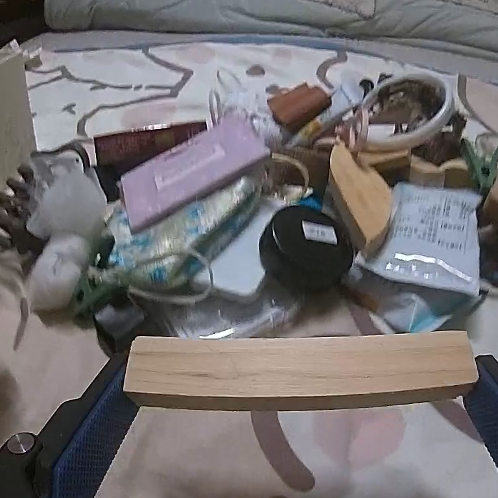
Prompt: How wide do my fingers need to spread to hold the wooden block @ 345,372? Reply in plain English.
Response: Best guess: 1.9 cm.

